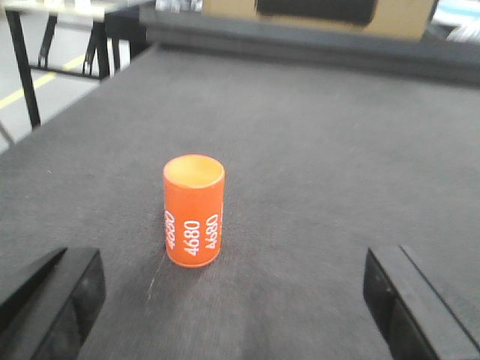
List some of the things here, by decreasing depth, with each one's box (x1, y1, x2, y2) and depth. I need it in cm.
- cardboard box: [202, 0, 436, 40], 74.4 cm
- orange cylindrical battery: [164, 154, 225, 268], 25.2 cm

